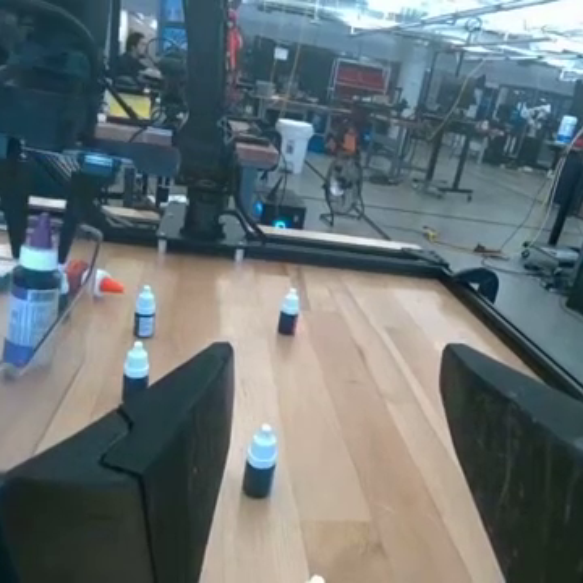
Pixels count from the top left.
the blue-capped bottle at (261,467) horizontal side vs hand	Left.
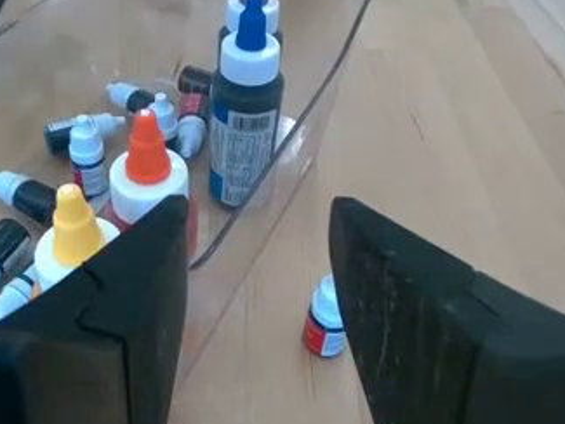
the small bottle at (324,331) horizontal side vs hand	Right.
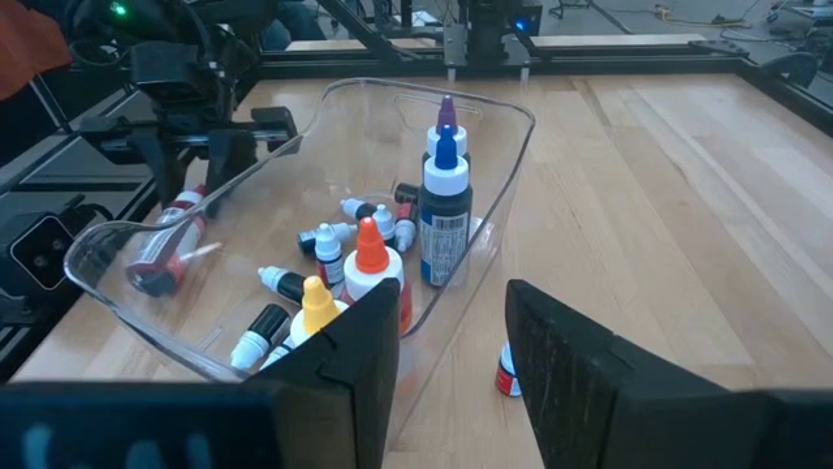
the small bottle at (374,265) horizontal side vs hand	Left.
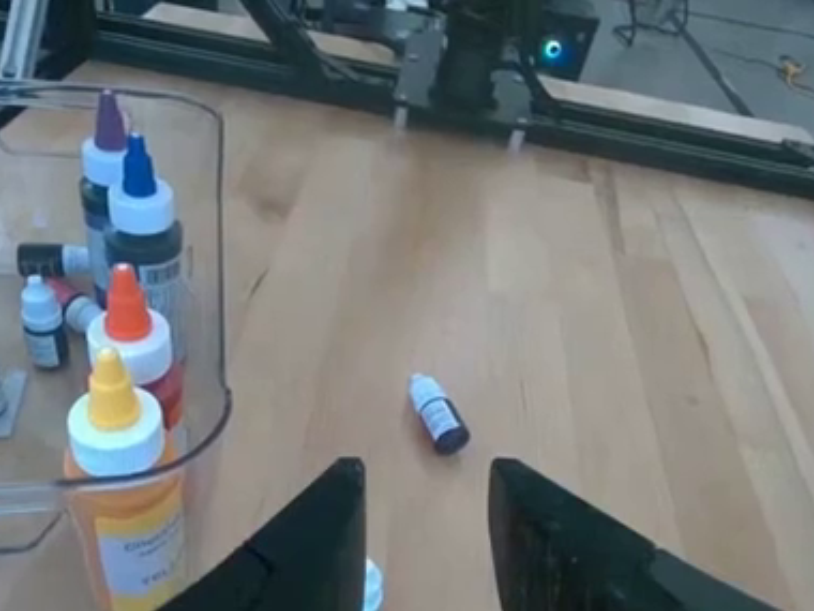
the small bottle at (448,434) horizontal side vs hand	Right.
